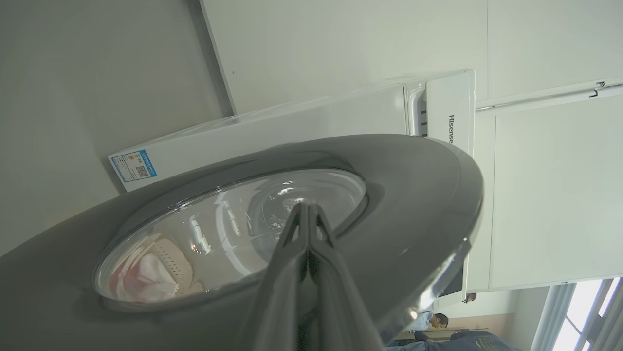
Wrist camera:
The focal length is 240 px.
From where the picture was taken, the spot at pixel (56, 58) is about 0.51 m away.
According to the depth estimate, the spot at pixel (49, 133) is 0.47 m from the camera.
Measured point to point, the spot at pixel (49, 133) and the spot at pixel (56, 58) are 0.19 m apart.
